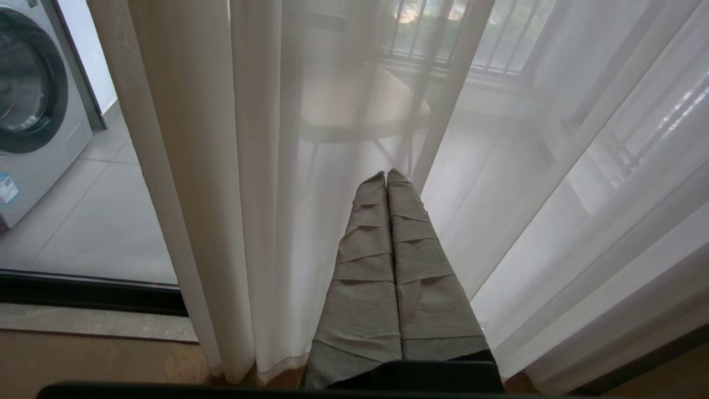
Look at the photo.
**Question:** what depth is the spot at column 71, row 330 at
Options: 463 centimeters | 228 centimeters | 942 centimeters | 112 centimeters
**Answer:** 112 centimeters

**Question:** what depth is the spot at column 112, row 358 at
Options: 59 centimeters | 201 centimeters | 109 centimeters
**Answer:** 109 centimeters

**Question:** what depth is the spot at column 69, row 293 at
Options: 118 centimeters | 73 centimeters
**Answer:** 118 centimeters

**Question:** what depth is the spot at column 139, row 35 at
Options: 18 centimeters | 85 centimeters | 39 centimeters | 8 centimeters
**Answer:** 39 centimeters

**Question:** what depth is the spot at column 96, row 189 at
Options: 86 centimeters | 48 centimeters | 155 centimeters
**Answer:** 155 centimeters

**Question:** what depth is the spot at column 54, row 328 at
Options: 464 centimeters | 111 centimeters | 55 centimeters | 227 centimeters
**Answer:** 111 centimeters

